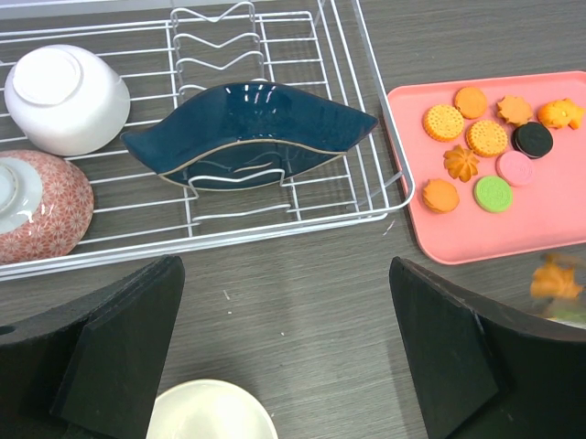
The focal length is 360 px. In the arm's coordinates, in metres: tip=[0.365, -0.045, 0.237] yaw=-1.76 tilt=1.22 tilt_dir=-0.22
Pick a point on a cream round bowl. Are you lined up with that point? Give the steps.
Cream round bowl: pixel (68, 101)
Going straight down, the gripper lands at: (271, 312)
Error right in the picture: about -0.186 m
Error up in the picture: about 0.174 m
Picture right, in the arm's axes = (cos(yaw), sin(yaw)) = (cos(-1.76), sin(-1.76)) = (-0.188, -0.982)
Picture up, in the arm's axes = (-sin(yaw), cos(yaw)) = (0.982, -0.188)
Move = error right * picture right + error up * picture up = -0.186 * (-0.188, -0.982) + 0.174 * (0.982, -0.188) = (0.206, 0.150) m
Target = tip + move = (0.365, -0.045) + (0.206, 0.150) = (0.571, 0.105) m
Distance to move = sqrt(0.206^2 + 0.150^2) = 0.255 m
Lined up (within 0.02 m)? 0.255 >= 0.02, so no
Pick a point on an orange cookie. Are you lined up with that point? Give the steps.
Orange cookie: pixel (442, 119)
Going straight down, the gripper lands at: (271, 312)
Error right in the picture: about 0.198 m
Error up in the picture: about 0.221 m
Picture right, in the arm's axes = (cos(yaw), sin(yaw)) = (cos(-1.76), sin(-1.76)) = (-0.188, -0.982)
Picture up, in the arm's axes = (-sin(yaw), cos(yaw)) = (0.982, -0.188)
Move = error right * picture right + error up * picture up = 0.198 * (-0.188, -0.982) + 0.221 * (0.982, -0.188) = (0.180, -0.236) m
Target = tip + move = (0.365, -0.045) + (0.180, -0.236) = (0.545, -0.281) m
Distance to move = sqrt(0.180^2 + (-0.236)^2) = 0.297 m
Lined up (within 0.02 m)? 0.297 >= 0.02, so no
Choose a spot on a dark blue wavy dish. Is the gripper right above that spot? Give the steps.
Dark blue wavy dish: pixel (241, 130)
Going straight down, the gripper lands at: (271, 312)
Error right in the picture: about -0.027 m
Error up in the picture: about 0.116 m
Picture right, in the arm's axes = (cos(yaw), sin(yaw)) = (cos(-1.76), sin(-1.76)) = (-0.188, -0.982)
Picture up, in the arm's axes = (-sin(yaw), cos(yaw)) = (0.982, -0.188)
Move = error right * picture right + error up * picture up = -0.027 * (-0.188, -0.982) + 0.116 * (0.982, -0.188) = (0.119, 0.005) m
Target = tip + move = (0.365, -0.045) + (0.119, 0.005) = (0.484, -0.040) m
Distance to move = sqrt(0.119^2 + 0.005^2) = 0.119 m
Lined up (within 0.02 m)? 0.119 >= 0.02, so no
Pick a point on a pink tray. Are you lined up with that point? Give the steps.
Pink tray: pixel (546, 215)
Going straight down, the gripper lands at: (271, 312)
Error right in the picture: about 0.316 m
Error up in the picture: about 0.109 m
Picture right, in the arm's axes = (cos(yaw), sin(yaw)) = (cos(-1.76), sin(-1.76)) = (-0.188, -0.982)
Picture up, in the arm's axes = (-sin(yaw), cos(yaw)) = (0.982, -0.188)
Move = error right * picture right + error up * picture up = 0.316 * (-0.188, -0.982) + 0.109 * (0.982, -0.188) = (0.048, -0.331) m
Target = tip + move = (0.365, -0.045) + (0.048, -0.331) = (0.413, -0.376) m
Distance to move = sqrt(0.048^2 + (-0.331)^2) = 0.334 m
Lined up (within 0.02 m)? 0.334 >= 0.02, so no
